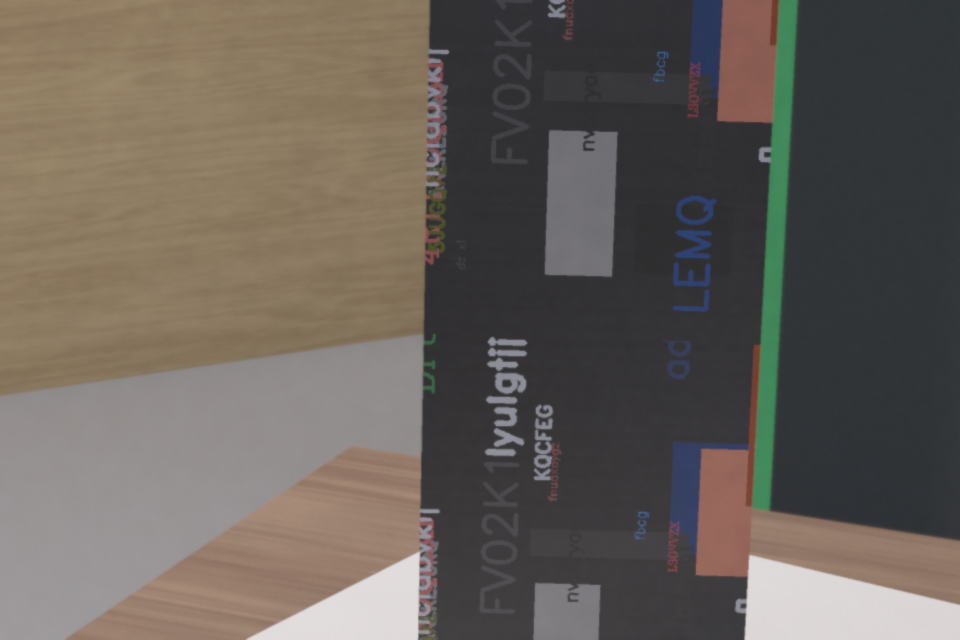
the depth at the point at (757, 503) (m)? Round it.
2.0 m
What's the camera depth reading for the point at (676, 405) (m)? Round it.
0.6 m
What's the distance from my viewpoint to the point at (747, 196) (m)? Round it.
0.6 m
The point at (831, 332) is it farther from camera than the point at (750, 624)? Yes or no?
yes
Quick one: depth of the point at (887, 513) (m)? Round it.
2.7 m
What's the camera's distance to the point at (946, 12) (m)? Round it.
2.5 m
